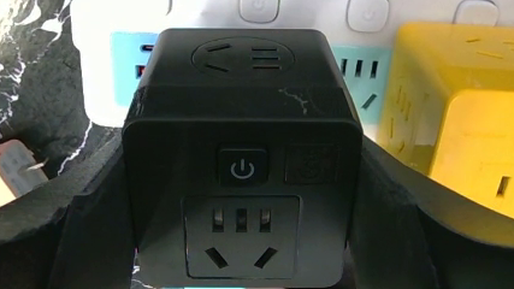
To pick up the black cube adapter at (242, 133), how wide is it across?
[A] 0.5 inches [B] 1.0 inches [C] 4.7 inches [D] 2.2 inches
[D] 2.2 inches

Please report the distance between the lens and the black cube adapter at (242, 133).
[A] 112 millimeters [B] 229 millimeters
[A] 112 millimeters

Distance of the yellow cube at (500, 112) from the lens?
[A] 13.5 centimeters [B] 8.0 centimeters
[A] 13.5 centimeters

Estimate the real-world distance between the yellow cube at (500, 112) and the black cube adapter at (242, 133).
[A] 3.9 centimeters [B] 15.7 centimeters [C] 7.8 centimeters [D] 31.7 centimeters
[C] 7.8 centimeters

